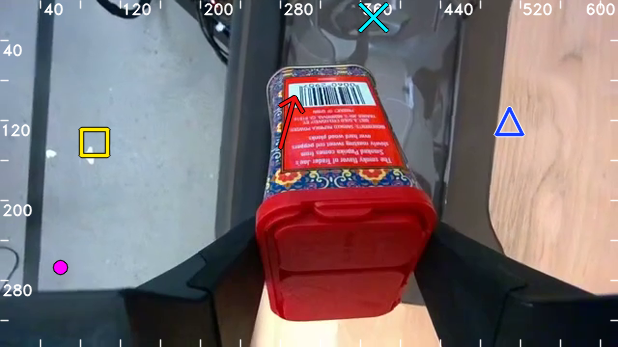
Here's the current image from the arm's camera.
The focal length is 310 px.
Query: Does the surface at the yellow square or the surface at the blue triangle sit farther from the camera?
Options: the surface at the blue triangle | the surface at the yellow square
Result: the surface at the yellow square
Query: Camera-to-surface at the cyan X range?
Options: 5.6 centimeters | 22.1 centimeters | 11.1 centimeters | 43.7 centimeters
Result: 22.1 centimeters
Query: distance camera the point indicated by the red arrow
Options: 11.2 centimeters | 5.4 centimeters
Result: 11.2 centimeters
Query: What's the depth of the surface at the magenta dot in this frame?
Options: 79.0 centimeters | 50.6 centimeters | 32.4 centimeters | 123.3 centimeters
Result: 123.3 centimeters
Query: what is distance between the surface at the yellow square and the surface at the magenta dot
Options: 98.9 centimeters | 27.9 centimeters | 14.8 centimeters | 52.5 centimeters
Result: 52.5 centimeters
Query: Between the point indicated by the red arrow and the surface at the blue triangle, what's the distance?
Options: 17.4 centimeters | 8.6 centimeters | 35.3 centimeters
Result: 17.4 centimeters
